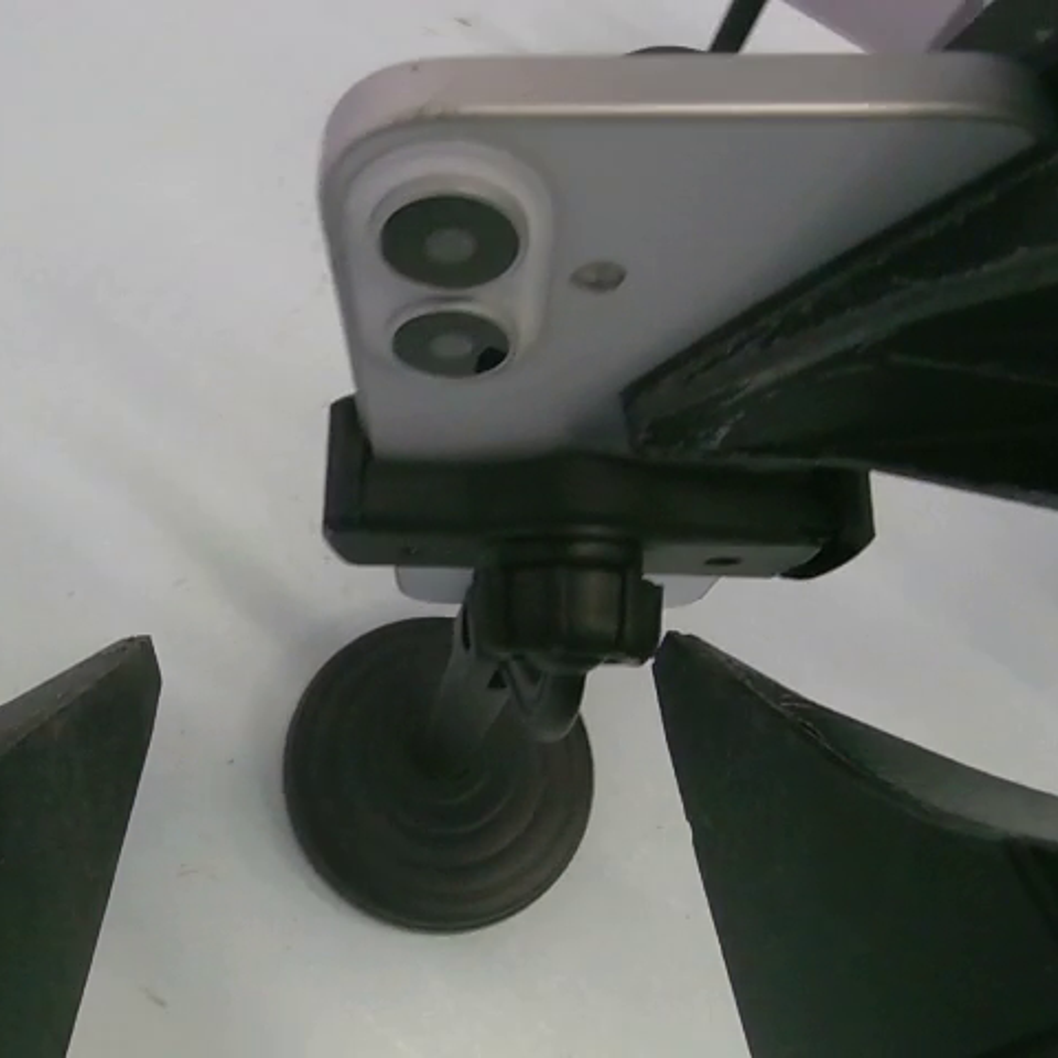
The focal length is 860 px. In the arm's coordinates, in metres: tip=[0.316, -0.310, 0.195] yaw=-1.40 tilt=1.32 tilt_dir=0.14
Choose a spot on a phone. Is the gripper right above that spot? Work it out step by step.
Phone: pixel (545, 225)
Spot straight below the gripper: (362, 791)
Offset right in the image ≈ 0.010 m
Offset up in the image ≈ 0.026 m
Image right, in the arm's axes = (cos(yaw), sin(yaw)) = (cos(-1.40), sin(-1.40)) = (0.170, -0.985)
Image up, in the arm's axes = (-sin(yaw), cos(yaw)) = (0.985, 0.170)
Move = offset right * image right + offset up * image up = 0.010 * (0.170, -0.985) + 0.026 * (0.985, 0.170) = (0.027, -0.005) m
Target = tip + move = (0.316, -0.310) + (0.027, -0.005) = (0.343, -0.315) m
Distance to move = sqrt(0.027^2 + (-0.005)^2) = 0.027 m
Lined up (within 0.02 m)? 0.027 >= 0.02, so no
